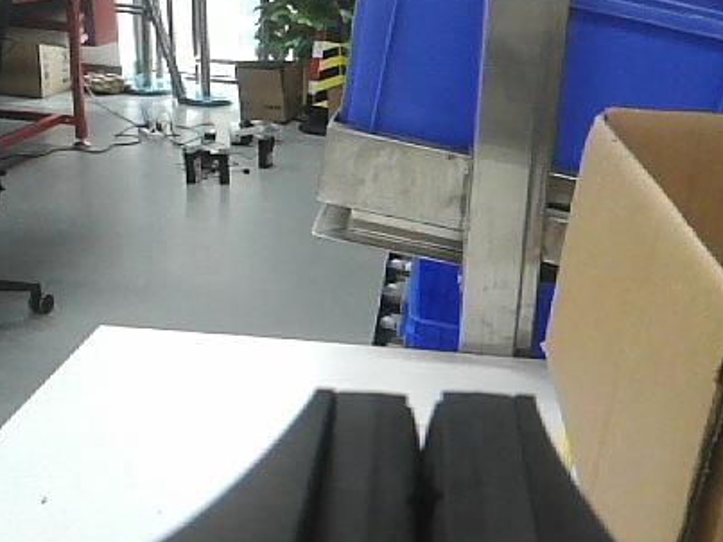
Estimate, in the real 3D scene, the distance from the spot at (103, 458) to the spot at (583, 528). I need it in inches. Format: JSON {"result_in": 20.9}
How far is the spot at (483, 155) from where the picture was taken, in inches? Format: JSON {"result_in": 27.5}
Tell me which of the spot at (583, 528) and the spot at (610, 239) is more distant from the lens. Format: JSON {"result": "spot at (610, 239)"}
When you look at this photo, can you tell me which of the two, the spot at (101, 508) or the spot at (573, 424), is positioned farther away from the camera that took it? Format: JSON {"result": "spot at (101, 508)"}
